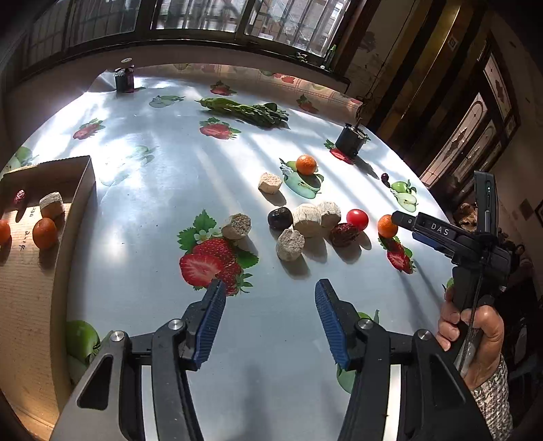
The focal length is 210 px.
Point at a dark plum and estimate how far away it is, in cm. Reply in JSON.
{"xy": [279, 217], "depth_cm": 22.0}
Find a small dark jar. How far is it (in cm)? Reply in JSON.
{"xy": [124, 80], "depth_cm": 34.9}
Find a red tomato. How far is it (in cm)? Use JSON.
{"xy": [357, 219], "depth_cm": 25.8}
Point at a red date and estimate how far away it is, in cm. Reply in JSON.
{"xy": [343, 233], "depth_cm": 23.4}
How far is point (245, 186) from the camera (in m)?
0.261
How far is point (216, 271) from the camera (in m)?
0.182
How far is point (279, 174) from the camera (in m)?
0.297
